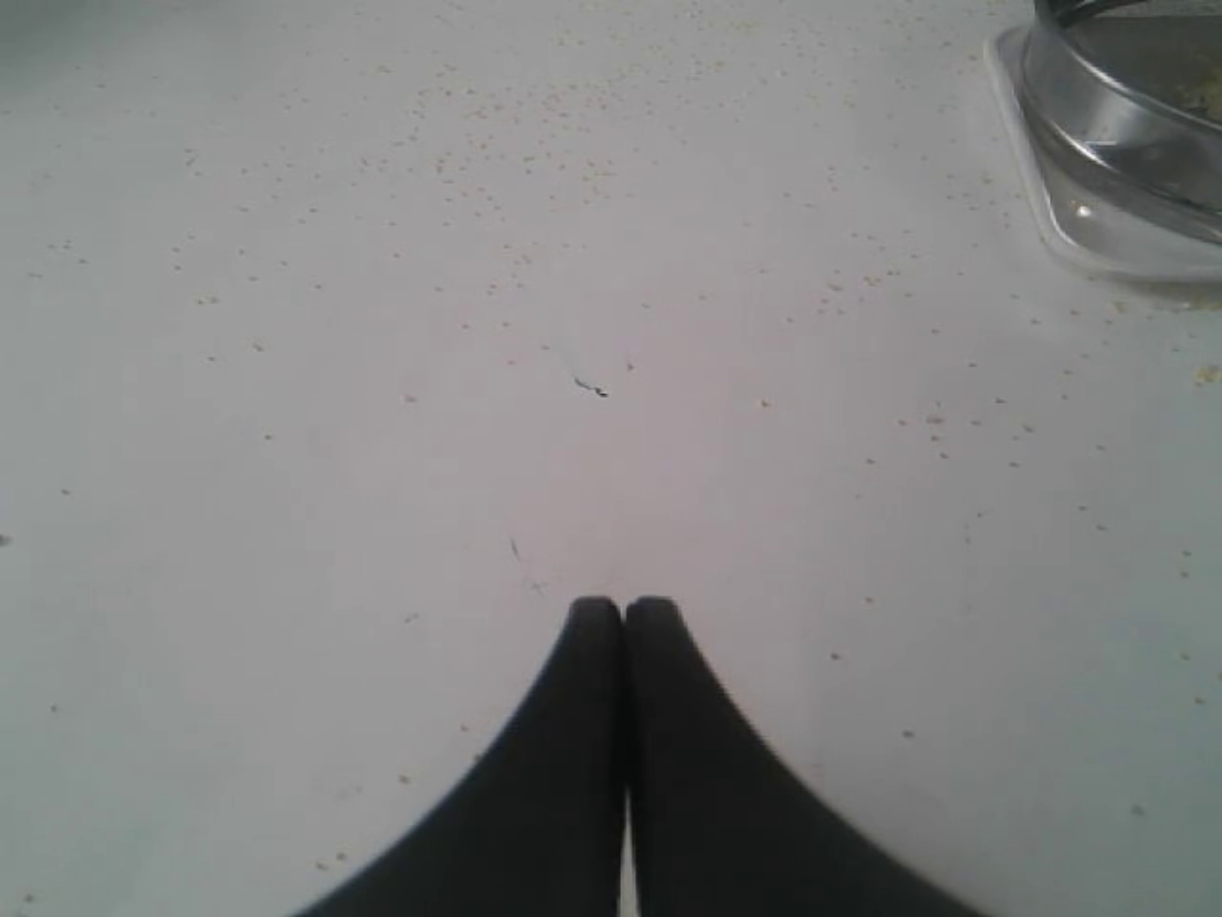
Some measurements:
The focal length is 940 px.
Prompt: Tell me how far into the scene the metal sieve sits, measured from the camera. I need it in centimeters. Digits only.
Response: 33.6

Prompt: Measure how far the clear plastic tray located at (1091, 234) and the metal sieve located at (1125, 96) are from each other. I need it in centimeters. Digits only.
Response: 4.9

